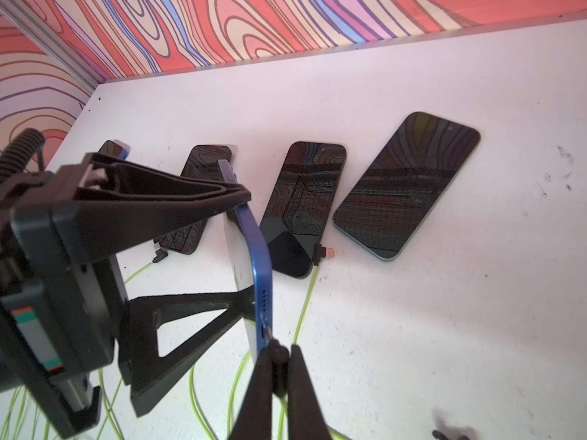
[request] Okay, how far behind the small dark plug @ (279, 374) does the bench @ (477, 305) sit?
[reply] ~4.9 in
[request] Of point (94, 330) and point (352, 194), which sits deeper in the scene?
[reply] Point (352, 194)
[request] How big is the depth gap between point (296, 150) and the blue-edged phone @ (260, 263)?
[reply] ~8.2 in
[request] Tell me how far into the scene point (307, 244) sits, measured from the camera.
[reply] ~10.1 in
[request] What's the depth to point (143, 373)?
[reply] ~5.1 in
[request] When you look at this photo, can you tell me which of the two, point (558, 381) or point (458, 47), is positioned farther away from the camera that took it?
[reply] Point (458, 47)
